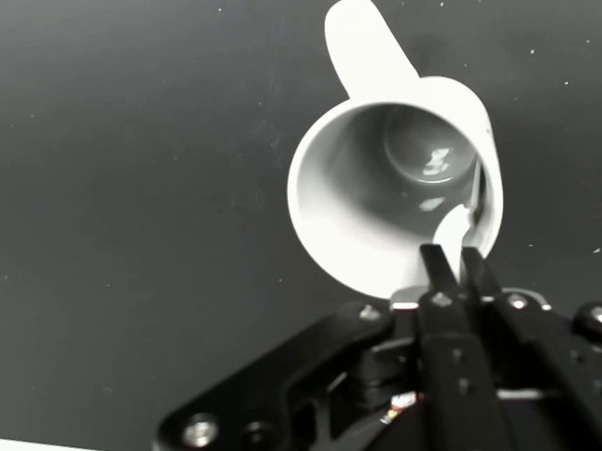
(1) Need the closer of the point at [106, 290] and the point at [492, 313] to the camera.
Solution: The point at [492, 313], I think.
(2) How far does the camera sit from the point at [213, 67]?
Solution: Roughly 13.6 inches.
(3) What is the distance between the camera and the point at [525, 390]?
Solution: The depth is 3.8 inches.
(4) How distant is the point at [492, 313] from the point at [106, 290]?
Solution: ~15.8 inches
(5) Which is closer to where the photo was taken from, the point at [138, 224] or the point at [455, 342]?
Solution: The point at [455, 342], by the look of it.
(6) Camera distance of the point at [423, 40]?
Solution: The camera is 11.4 inches from the point at [423, 40].
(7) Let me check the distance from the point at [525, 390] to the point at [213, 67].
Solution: I'd say 11.8 inches.
